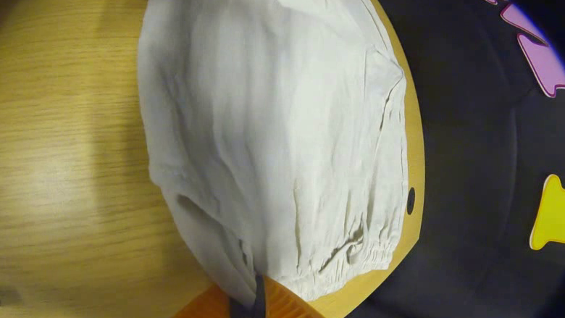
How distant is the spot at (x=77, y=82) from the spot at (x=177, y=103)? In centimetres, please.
5.3 cm
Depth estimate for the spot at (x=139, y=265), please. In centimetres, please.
9.1 cm
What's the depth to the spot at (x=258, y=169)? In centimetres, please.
12.3 cm
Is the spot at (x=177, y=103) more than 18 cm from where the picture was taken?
no
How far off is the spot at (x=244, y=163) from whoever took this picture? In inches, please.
4.6 in
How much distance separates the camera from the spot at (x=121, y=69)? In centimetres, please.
8.5 cm
